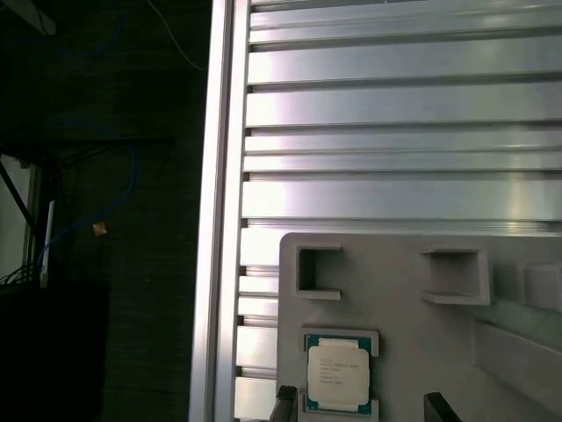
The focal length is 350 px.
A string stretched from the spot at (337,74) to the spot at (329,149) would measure 6.3 centimeters.
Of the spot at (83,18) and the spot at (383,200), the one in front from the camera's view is the spot at (383,200).
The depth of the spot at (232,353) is 26.6 centimeters.
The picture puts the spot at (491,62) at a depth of 28.1 centimeters.
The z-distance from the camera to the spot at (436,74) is 28.1 centimeters.
